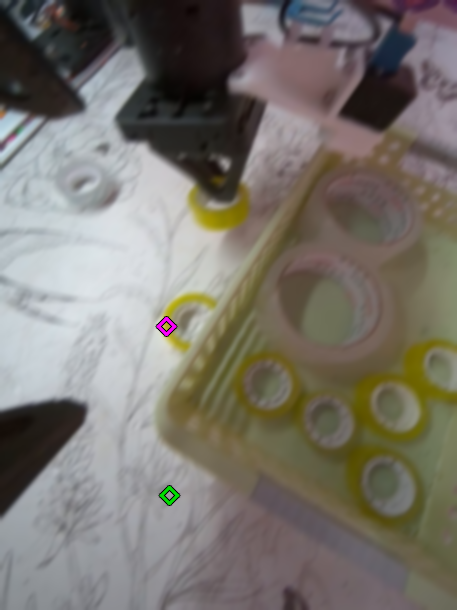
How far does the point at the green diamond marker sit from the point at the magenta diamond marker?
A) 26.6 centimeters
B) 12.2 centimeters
B)
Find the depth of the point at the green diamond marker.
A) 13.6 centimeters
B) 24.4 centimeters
B)
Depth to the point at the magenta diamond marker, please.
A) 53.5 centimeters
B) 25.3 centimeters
B)
